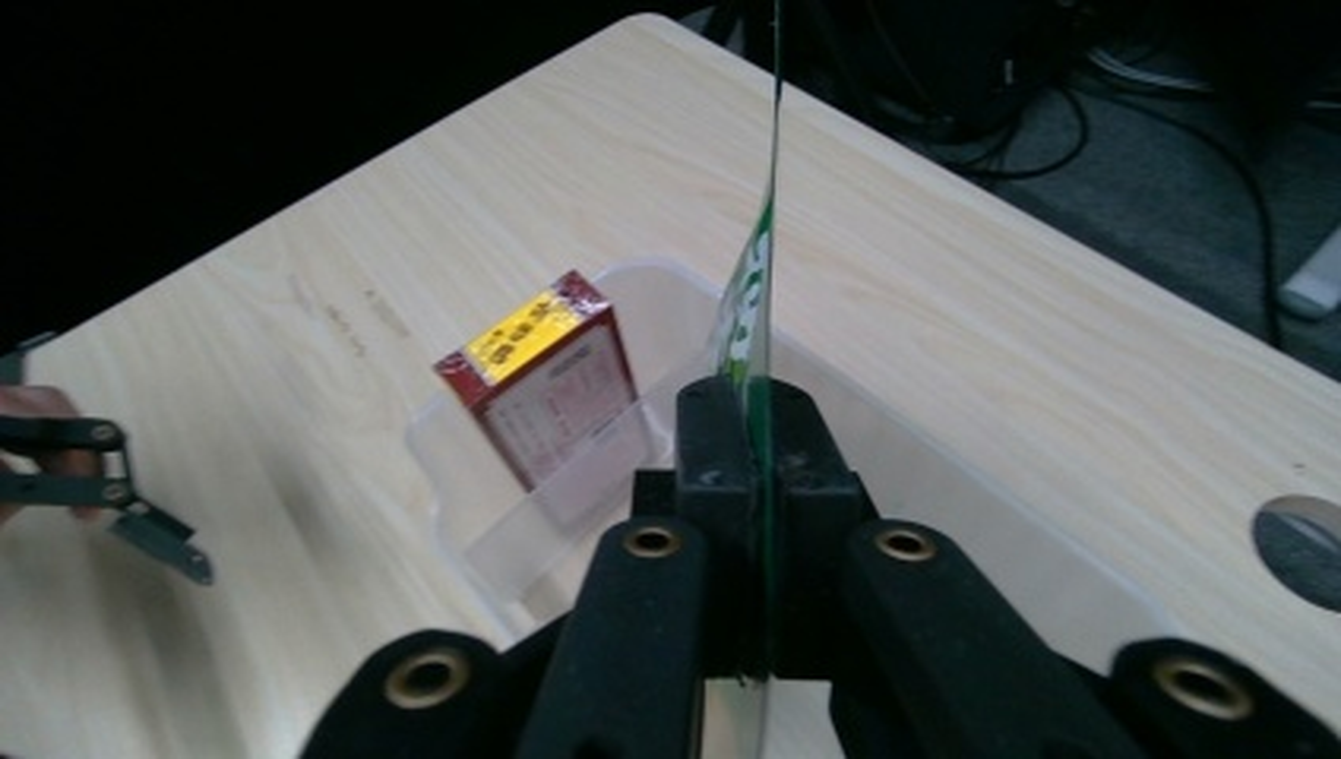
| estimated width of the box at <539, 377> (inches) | 2.2 |
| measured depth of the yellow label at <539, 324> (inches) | 9.0 |
